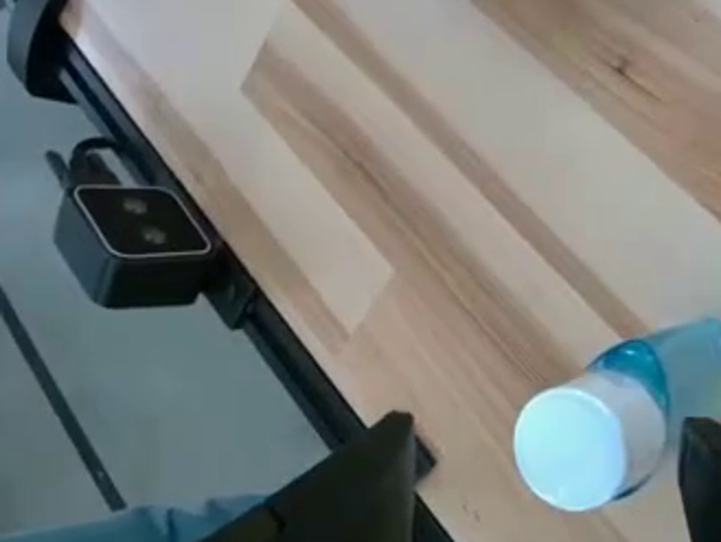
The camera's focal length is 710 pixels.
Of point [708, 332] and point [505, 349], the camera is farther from point [505, 349].
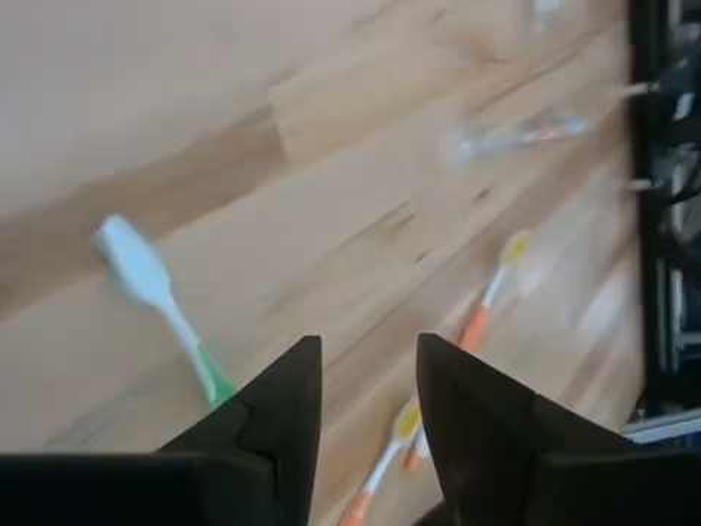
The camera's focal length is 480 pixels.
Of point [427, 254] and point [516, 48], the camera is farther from point [516, 48].
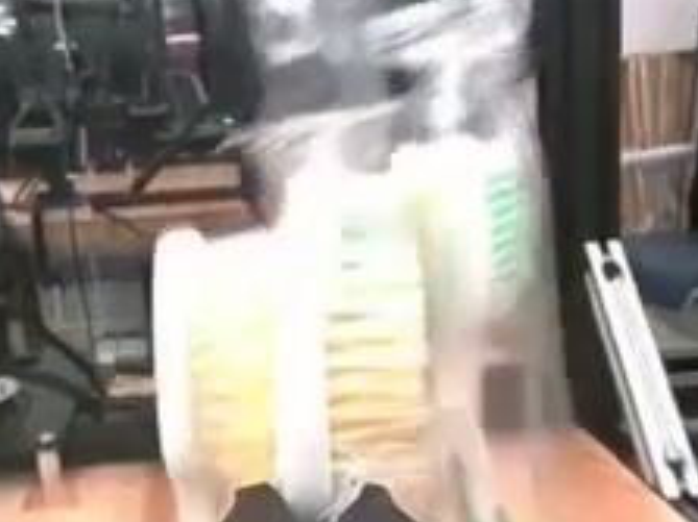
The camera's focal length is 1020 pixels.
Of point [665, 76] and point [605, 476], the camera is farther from point [665, 76].
